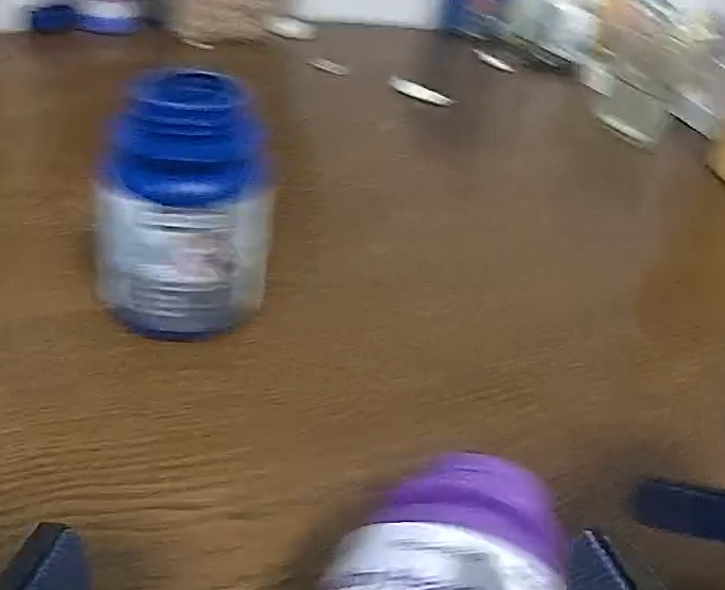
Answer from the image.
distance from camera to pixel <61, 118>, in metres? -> 0.402 metres from the camera.
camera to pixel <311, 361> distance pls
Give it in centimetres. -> 27.1 centimetres or so.
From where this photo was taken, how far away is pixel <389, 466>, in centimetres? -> About 23.6 centimetres.
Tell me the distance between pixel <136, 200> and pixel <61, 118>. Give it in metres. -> Around 0.234 metres, point to point.
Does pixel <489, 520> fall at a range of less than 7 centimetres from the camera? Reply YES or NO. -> NO.
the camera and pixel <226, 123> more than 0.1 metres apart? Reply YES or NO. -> YES.
